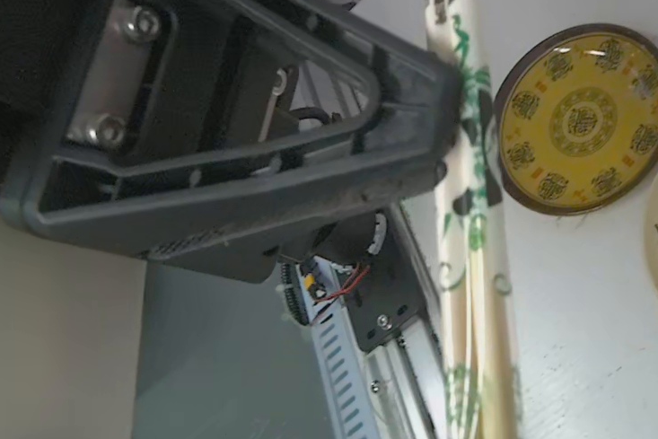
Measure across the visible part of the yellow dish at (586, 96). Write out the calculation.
True size ≈ 14.3 cm
Edges: (582, 25), (592, 209)
Apparent size = sqrt((592 - 582)^2 + (209 - 25)^2) = 184 px
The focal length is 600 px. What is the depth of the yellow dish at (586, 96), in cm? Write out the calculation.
Distance from the camera = focal length * true size / apparent size = 600 * 14.3 / 184 = 46.6 cm
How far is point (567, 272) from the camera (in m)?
0.436
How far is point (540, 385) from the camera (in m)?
0.417
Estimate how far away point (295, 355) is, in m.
0.546
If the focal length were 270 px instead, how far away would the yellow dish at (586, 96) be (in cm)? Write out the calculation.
Distance from the camera = focal length * true size / apparent size = 270 * 14.3 / 184 = 21.0 cm
